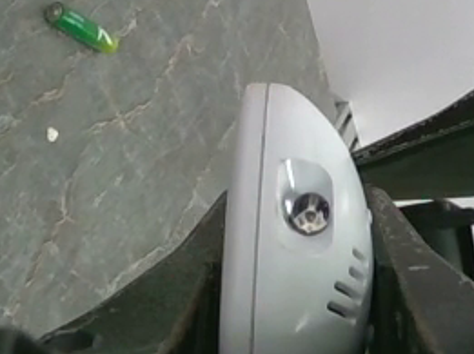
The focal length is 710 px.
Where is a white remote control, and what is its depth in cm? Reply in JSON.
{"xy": [291, 278], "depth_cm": 8.5}
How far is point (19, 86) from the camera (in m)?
0.29
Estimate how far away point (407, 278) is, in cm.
9.7
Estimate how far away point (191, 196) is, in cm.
42.1
